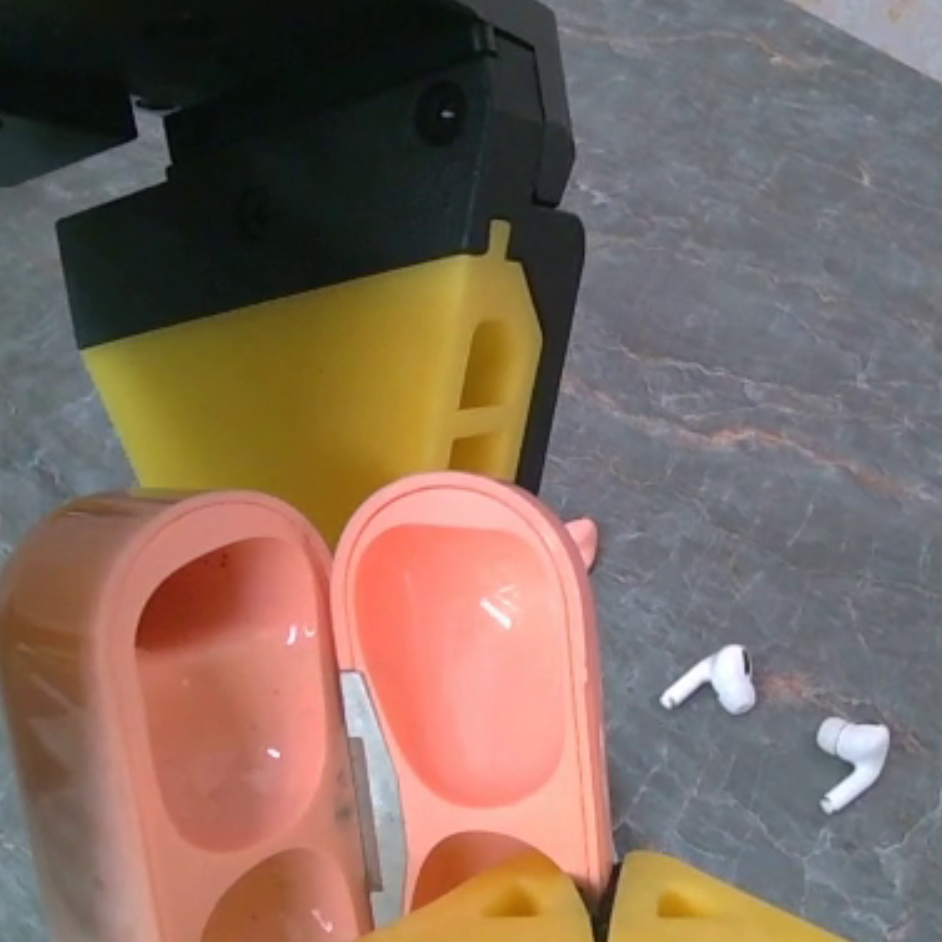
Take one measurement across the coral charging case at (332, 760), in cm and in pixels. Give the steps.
Actual span ≈ 4.8 cm
Edge pixels: (32, 820), (600, 708)
Span in pixels = √((600 - 32)² + (820 - 708)²) = 579 px
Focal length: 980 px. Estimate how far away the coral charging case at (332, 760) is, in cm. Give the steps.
Depth = focal length × actual span / span in pixels = 980 × 4.8 / 579 = 8.1 cm
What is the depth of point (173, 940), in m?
0.076
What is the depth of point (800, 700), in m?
0.335
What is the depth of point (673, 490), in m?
0.385
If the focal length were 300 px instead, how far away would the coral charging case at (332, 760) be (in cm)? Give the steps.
Depth = focal length × actual span / span in pixels = 300 × 4.8 / 579 = 2.5 cm
